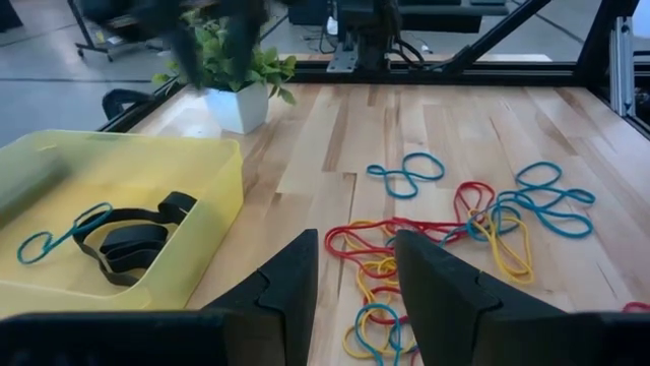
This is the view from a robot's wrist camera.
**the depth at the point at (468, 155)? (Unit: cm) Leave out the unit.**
40.3

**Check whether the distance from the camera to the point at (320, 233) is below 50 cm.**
yep

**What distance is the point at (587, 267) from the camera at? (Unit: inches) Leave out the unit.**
10.4

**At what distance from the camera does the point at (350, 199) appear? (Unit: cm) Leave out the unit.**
34.7

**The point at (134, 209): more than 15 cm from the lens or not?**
yep

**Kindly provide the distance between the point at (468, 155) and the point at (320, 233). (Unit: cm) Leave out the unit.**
21.8

